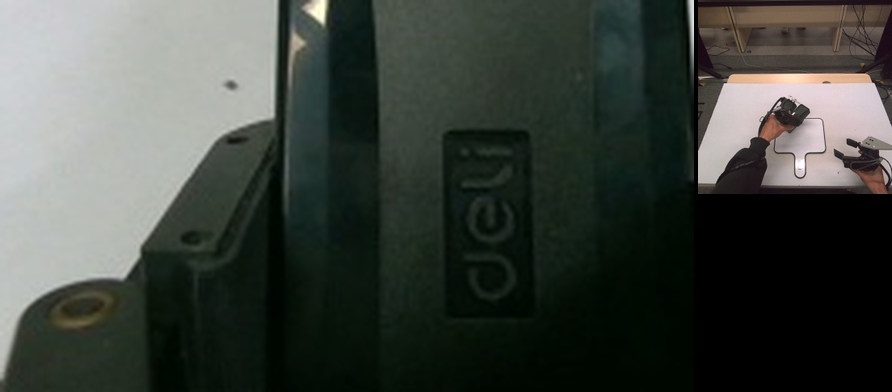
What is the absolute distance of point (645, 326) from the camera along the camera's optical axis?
0.074m

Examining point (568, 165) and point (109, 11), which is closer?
point (568, 165)

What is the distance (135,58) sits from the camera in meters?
0.176

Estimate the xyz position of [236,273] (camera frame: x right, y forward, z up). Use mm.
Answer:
(-10, 69, -7)

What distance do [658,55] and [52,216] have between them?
138 millimetres

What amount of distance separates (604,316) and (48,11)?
6.10 inches

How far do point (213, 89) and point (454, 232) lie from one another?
0.110 m

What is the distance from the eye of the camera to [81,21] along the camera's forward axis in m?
0.178

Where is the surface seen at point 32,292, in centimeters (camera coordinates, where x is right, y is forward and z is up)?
(-6.7, 16.6, -2.0)

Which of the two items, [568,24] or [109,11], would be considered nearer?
[568,24]

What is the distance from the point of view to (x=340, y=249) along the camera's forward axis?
0.078 metres

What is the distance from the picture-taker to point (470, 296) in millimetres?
76

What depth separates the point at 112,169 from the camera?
17.1cm

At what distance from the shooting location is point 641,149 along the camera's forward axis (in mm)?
75

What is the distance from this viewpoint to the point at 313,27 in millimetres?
79

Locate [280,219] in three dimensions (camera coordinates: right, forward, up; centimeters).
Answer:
(-0.7, 7.9, -0.2)

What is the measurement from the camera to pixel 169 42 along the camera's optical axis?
6.96 inches

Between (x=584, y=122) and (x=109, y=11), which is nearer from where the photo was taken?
(x=584, y=122)

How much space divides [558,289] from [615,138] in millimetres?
17
